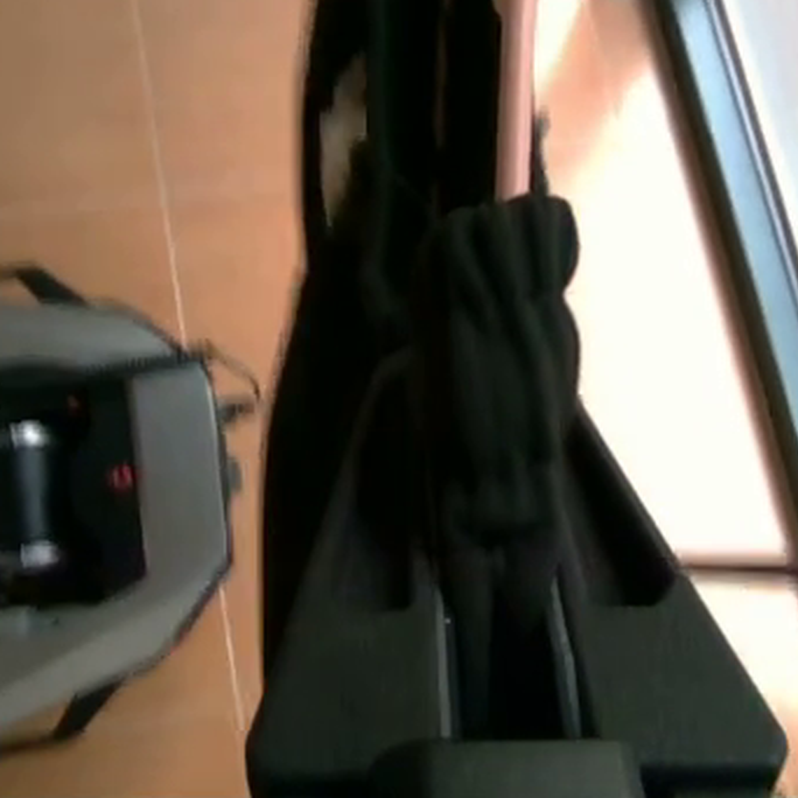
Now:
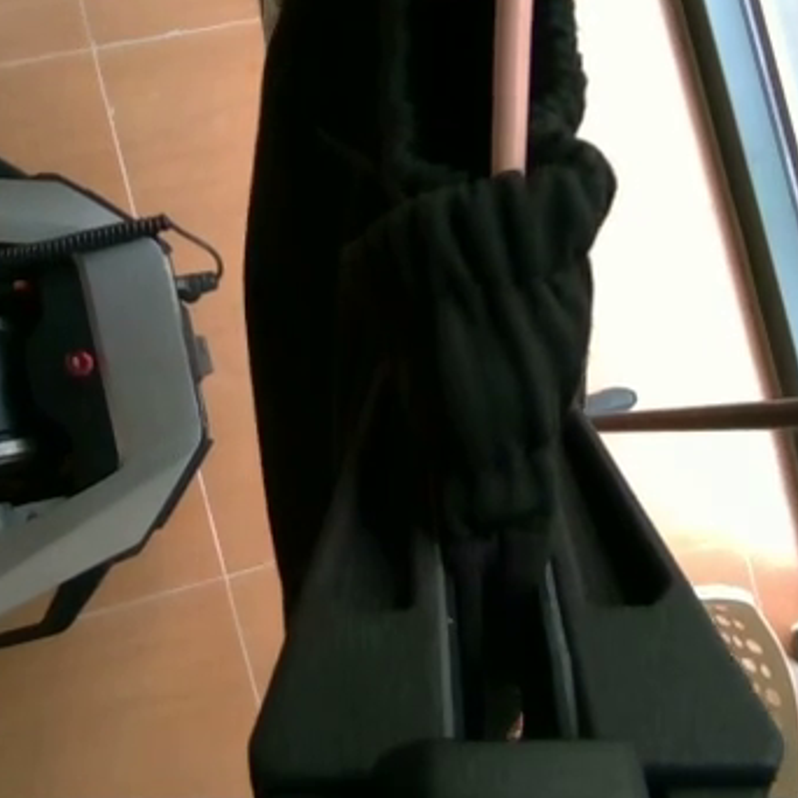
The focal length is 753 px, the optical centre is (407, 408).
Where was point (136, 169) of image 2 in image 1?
[190, 302]
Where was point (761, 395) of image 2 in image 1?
[784, 555]
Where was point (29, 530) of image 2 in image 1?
[52, 636]
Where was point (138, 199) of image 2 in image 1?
[189, 329]
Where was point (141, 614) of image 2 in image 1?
[150, 731]
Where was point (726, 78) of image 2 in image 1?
[743, 240]
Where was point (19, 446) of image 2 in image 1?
[53, 554]
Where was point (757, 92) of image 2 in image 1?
[773, 253]
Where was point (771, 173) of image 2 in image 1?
[788, 329]
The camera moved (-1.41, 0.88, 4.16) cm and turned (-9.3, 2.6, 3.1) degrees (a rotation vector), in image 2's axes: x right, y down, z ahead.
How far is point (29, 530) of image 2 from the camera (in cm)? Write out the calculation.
In image 1: (52, 636)
Lens distortion: small
Without the rotation = (52, 636) rotated by (9.3, -2.6, -3.1) degrees = (33, 530)
Shift in x = 33 - 29 = 4 px, too small to triangulate
Depth by eye: about 87.2 cm
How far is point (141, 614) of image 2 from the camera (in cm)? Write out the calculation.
In image 1: (150, 731)
Lens distortion: small
Without the rotation = (150, 731) rotated by (9.3, -2.6, -3.1) degrees = (141, 612)
Shift in y = 612 - 614 = -2 px, too small to triangulate
Depth by eye: about 116.8 cm
